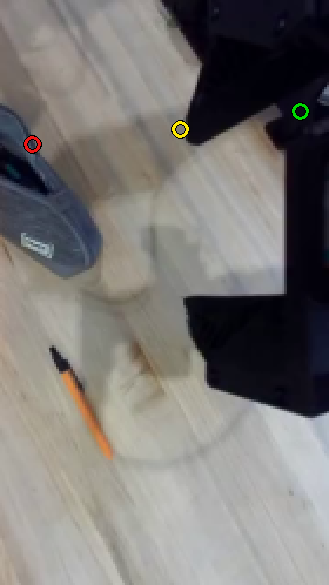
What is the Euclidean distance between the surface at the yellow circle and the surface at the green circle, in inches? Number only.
6.6

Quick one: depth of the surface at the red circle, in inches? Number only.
14.5

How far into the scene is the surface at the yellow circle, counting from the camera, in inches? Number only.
19.2

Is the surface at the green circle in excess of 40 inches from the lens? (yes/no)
no

